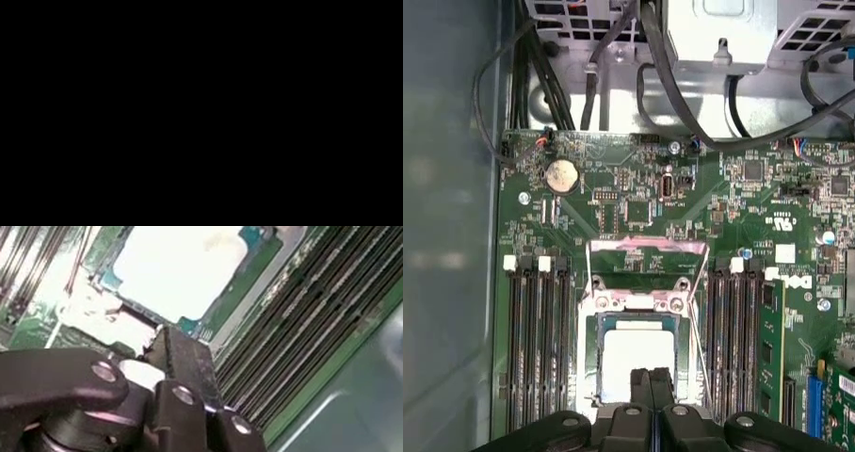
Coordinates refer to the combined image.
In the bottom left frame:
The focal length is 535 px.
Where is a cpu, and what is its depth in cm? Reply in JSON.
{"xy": [190, 253], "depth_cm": 21.2}
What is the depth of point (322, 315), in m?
0.230
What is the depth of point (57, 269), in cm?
22.5
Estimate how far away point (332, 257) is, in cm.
21.8
